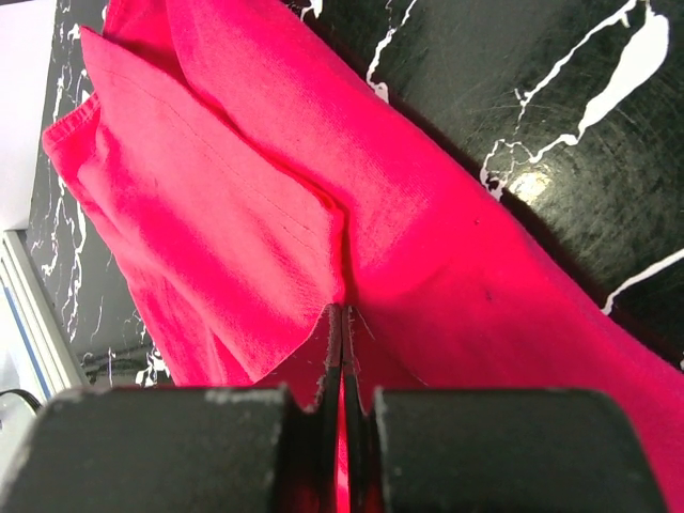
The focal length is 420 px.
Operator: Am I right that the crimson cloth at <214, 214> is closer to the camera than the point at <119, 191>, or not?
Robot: yep
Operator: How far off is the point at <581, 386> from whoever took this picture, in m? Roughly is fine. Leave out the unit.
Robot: 0.10
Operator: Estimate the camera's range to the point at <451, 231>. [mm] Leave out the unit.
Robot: 118
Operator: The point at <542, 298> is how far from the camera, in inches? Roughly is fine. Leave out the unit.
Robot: 4
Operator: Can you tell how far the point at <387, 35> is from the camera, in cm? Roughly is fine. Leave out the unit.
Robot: 13
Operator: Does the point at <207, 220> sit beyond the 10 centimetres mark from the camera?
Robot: yep
